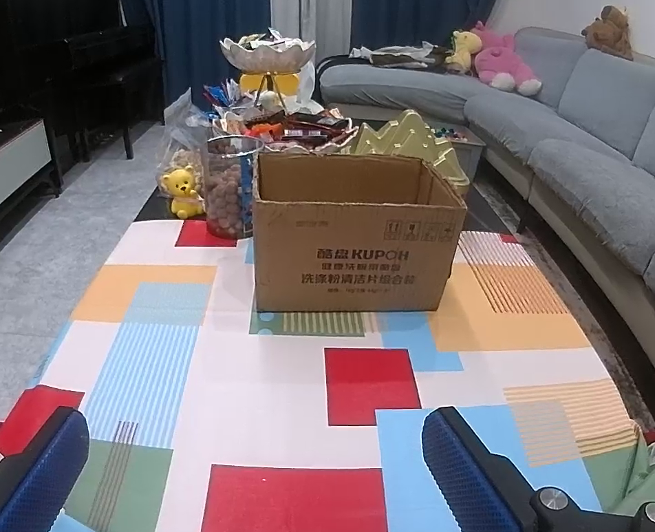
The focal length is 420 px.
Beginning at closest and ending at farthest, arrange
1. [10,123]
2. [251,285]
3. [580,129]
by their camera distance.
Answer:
[251,285]
[10,123]
[580,129]

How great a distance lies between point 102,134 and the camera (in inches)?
90.82

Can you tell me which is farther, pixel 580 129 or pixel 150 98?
pixel 150 98

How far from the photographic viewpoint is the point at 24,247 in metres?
1.312

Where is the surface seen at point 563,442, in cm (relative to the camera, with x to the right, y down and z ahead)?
(26.0, 17.8, 37.1)

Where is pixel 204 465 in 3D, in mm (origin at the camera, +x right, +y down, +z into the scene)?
(-103, 175, 329)

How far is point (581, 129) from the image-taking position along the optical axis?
179.5 centimetres

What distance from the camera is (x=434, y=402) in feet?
1.354

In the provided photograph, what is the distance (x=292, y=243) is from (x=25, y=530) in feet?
1.316

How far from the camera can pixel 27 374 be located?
2.767ft

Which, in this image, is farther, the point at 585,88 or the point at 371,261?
the point at 585,88

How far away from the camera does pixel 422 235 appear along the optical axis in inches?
18.11

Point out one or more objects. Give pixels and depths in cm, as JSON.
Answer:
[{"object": "patchwork tablecloth", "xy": [349, 381], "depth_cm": 42.9}]

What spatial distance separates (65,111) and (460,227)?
1.994 metres

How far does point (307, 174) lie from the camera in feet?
1.826

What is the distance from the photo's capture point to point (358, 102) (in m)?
2.057

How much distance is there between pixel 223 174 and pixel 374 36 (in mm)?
2519

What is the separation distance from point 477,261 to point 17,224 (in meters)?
1.744
